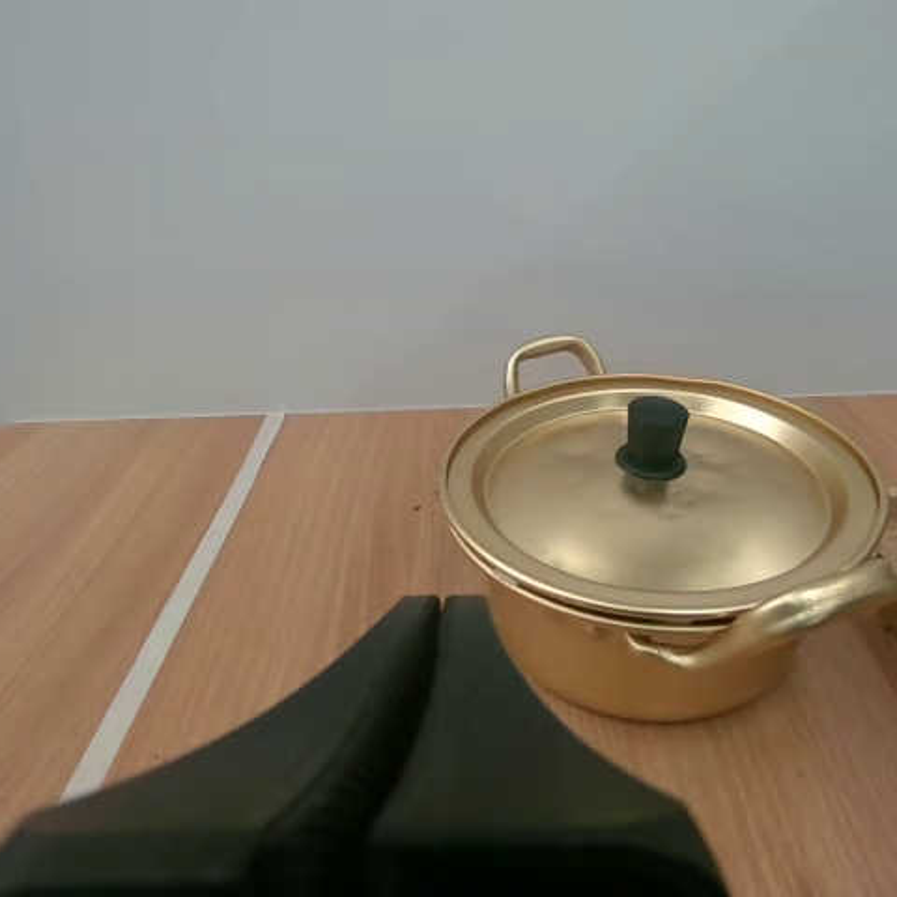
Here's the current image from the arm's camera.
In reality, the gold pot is 6 inches wide.
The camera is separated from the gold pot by 10 inches.
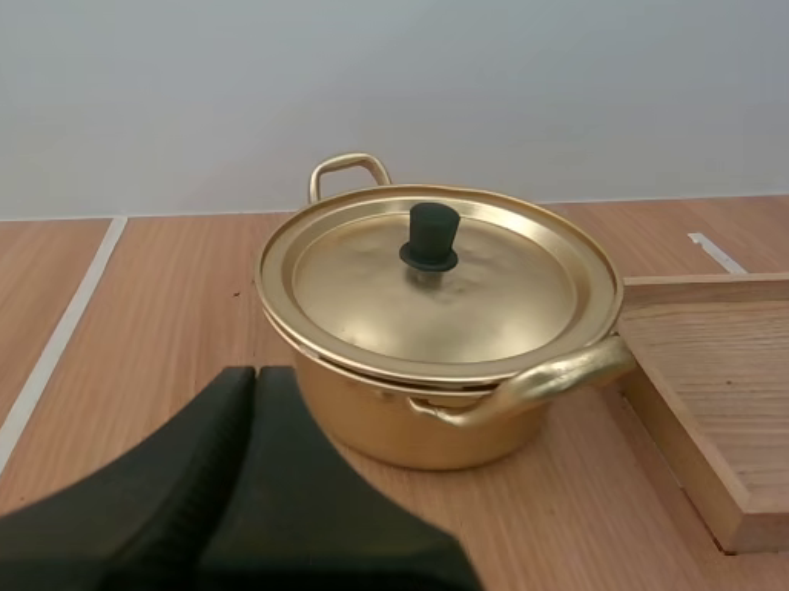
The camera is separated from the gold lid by 10 inches.
